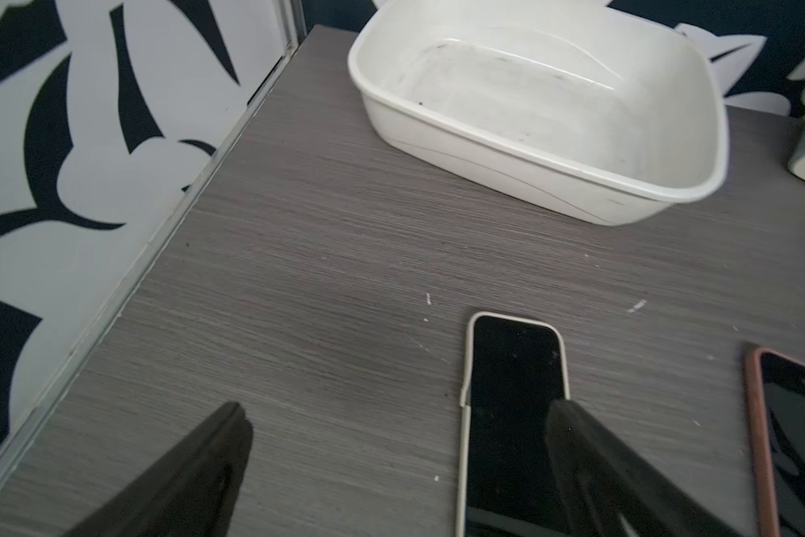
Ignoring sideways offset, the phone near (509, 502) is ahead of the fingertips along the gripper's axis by 5 cm.
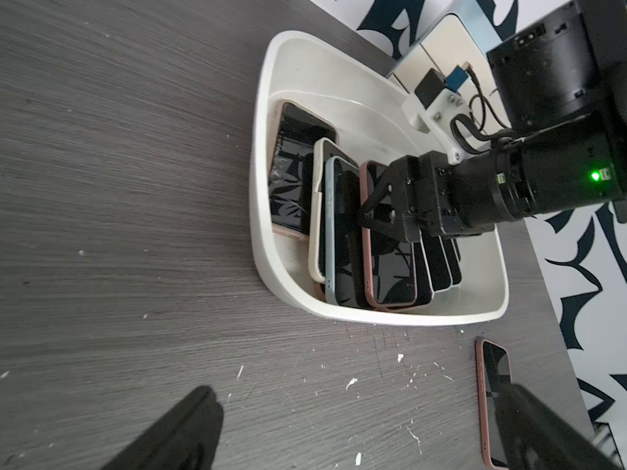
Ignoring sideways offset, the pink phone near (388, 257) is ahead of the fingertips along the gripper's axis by 22 cm.
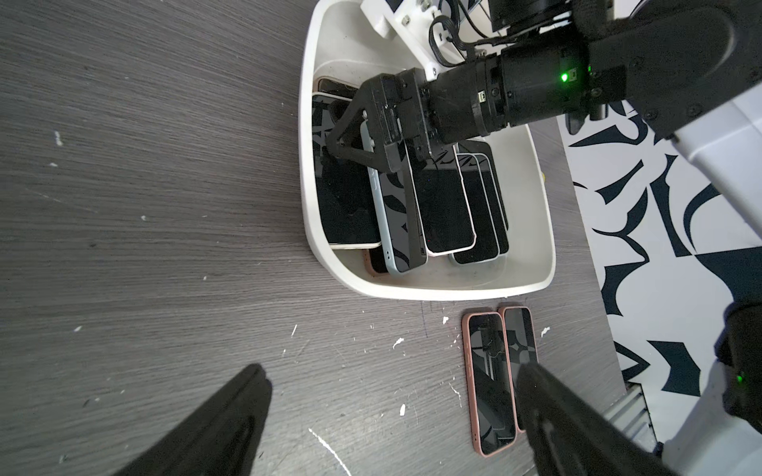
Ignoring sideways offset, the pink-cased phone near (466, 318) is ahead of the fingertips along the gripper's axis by 19 cm.
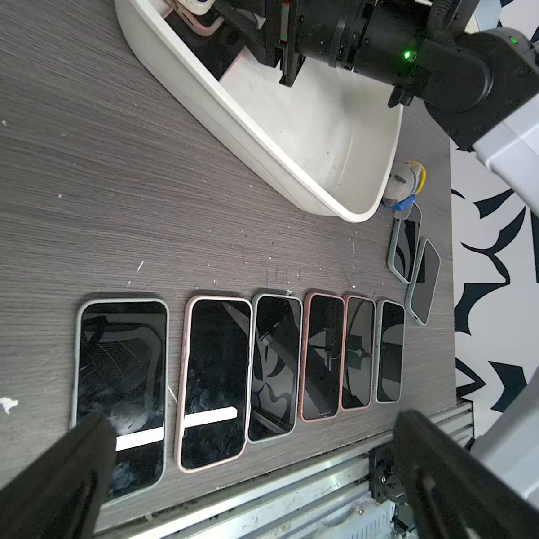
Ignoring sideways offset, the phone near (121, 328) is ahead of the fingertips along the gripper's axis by 14 cm.
